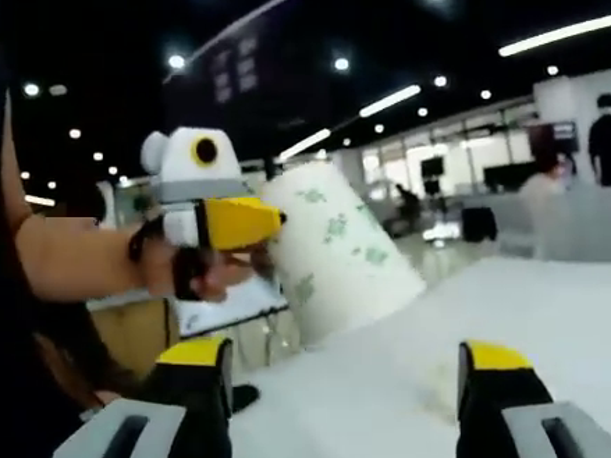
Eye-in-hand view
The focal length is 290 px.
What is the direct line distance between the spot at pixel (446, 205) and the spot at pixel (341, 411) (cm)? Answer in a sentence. The vector from the spot at pixel (446, 205) to the spot at pixel (341, 411) has a length of 567.6 centimeters.
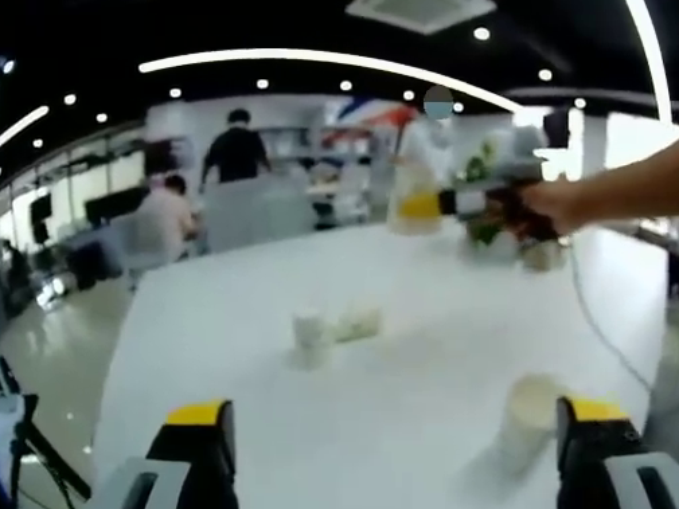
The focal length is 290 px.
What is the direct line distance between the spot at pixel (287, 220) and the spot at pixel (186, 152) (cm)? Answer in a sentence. The vector from the spot at pixel (287, 220) to the spot at pixel (186, 152) has a length of 219.0 centimeters.
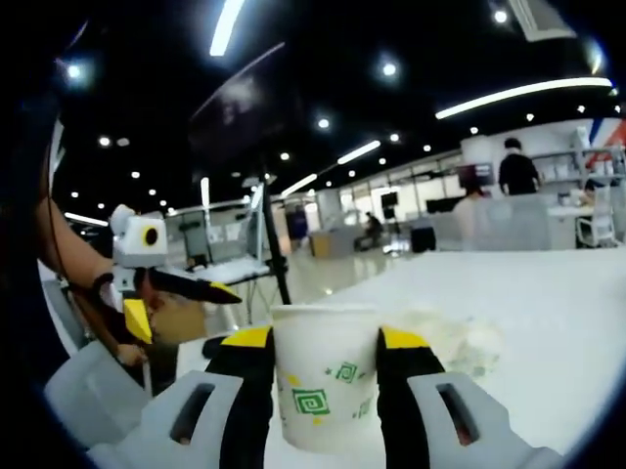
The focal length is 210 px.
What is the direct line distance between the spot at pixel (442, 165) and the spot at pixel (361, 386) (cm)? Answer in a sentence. The vector from the spot at pixel (442, 165) to the spot at pixel (361, 386) has a length of 604.6 centimeters.
